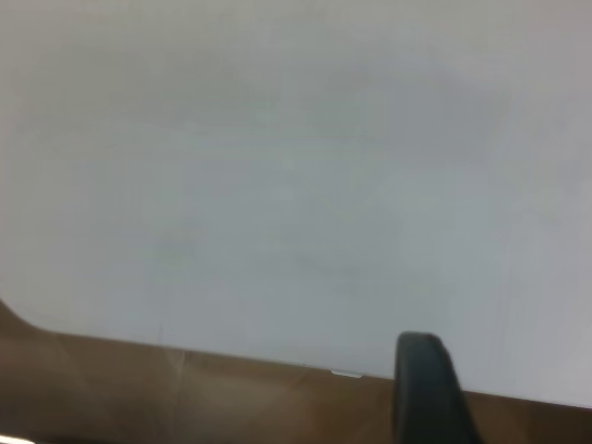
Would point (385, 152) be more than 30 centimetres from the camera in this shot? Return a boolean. true
